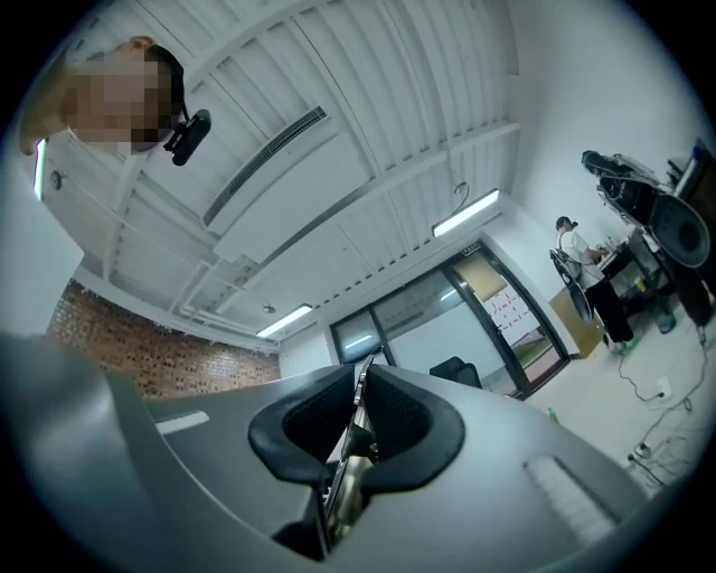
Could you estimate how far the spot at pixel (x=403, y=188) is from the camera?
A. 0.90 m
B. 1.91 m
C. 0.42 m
B. 1.91 m
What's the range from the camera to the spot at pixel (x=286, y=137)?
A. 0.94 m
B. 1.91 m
A. 0.94 m
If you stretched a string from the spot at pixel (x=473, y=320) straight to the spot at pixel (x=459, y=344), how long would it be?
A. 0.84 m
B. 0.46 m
B. 0.46 m
